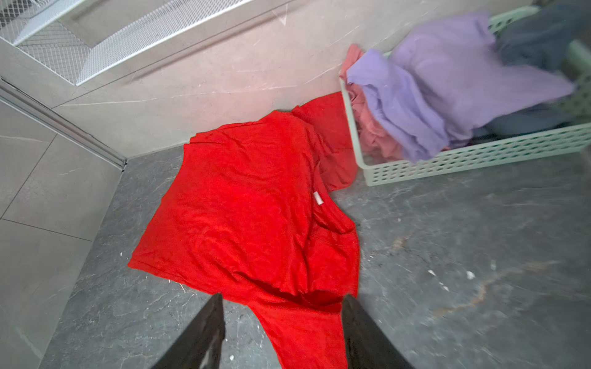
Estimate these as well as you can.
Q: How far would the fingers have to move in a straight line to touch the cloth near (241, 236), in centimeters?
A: 38.1 cm.
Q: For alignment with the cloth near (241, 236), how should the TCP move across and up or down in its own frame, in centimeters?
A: Left: 8.9 cm, down: 21.5 cm.
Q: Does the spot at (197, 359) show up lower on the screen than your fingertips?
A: Yes.
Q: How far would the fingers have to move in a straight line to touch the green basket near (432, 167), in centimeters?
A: 36.5 cm.
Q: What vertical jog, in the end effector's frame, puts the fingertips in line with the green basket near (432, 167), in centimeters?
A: Down: 4.4 cm.
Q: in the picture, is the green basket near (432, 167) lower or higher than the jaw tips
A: Higher.
